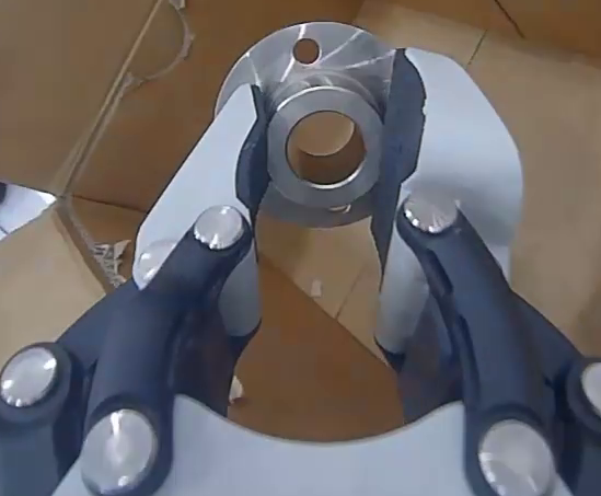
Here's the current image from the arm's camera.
As far as I can tell, the point at column 351, row 16 is 39 cm from the camera.
Between the point at column 314, row 15 and the point at column 141, row 91, the distance is 14 cm.
Weighing the point at column 314, row 15 against the point at column 33, row 84 for camera distance, the nearer is the point at column 33, row 84.
Between the point at column 551, row 165 and the point at column 216, row 73, the one that lies farther from the camera is the point at column 216, row 73.
Measured point to point, the point at column 351, row 16 and the point at column 68, row 217 are 25 cm apart.
The camera is separated from the point at column 141, row 91 by 32 cm.
